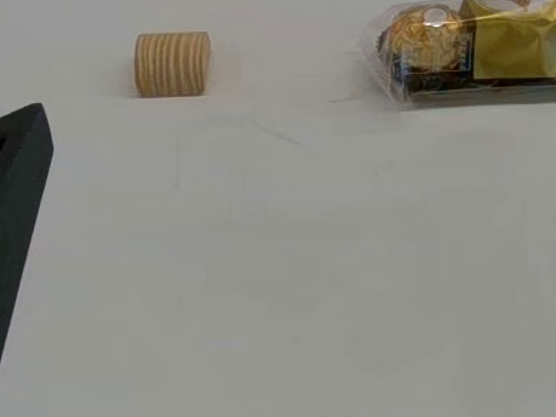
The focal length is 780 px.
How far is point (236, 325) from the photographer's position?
25.3cm

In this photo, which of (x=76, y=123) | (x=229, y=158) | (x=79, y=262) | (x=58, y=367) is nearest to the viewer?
(x=58, y=367)

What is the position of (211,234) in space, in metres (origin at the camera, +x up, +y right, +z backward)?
(-0.009, -0.024, -0.282)

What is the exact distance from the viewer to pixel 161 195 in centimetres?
29.9

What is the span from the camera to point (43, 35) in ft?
1.26

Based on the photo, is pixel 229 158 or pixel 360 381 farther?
pixel 229 158

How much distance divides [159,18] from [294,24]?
6.9cm

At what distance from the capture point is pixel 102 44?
1.235 ft

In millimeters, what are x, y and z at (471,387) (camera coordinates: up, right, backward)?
(-52, 57, -231)

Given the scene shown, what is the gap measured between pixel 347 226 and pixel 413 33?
0.09 meters

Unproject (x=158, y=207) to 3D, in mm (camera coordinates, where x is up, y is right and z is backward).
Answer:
(1, -45, -294)

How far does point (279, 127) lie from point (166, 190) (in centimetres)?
5.5

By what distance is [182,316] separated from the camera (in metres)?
0.26

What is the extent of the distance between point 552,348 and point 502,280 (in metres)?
0.03

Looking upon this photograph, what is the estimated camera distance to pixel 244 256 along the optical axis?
0.27m

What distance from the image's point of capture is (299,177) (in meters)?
0.30

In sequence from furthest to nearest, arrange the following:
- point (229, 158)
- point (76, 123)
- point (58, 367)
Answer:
1. point (76, 123)
2. point (229, 158)
3. point (58, 367)

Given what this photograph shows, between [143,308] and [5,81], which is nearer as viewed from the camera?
[143,308]

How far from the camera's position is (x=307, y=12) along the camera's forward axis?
1.261 feet

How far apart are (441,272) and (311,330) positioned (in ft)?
0.16

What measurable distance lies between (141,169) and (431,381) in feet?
0.47

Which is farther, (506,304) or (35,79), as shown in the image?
(35,79)

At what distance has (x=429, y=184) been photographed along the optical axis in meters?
0.29
